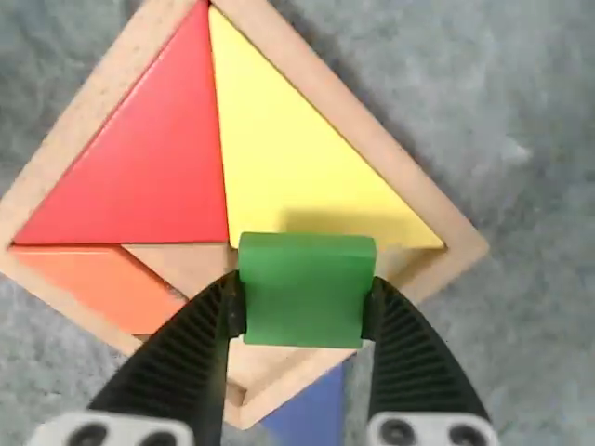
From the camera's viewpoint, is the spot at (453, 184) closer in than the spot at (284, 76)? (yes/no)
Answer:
no
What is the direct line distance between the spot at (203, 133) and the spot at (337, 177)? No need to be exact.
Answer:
4 cm
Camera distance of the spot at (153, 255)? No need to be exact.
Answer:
14 cm
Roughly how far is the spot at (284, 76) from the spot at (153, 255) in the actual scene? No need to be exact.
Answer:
7 cm
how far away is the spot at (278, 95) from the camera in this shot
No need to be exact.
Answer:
12 cm
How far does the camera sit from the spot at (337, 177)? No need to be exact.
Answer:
13 cm
